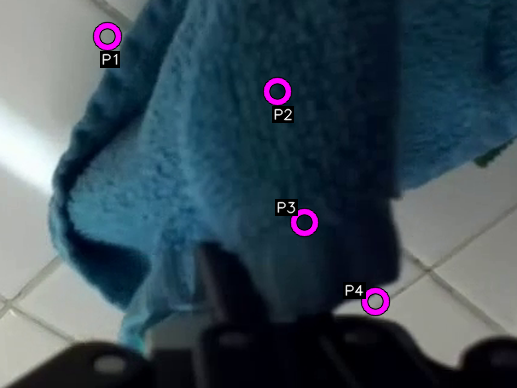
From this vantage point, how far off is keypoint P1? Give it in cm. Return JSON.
{"result_cm": 26.7}
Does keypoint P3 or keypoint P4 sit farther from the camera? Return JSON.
{"result": "keypoint P4"}
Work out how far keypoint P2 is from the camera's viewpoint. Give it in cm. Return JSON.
{"result_cm": 15.3}
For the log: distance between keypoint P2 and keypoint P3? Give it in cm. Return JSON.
{"result_cm": 2.3}
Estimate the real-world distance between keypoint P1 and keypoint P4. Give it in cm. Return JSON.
{"result_cm": 15.0}
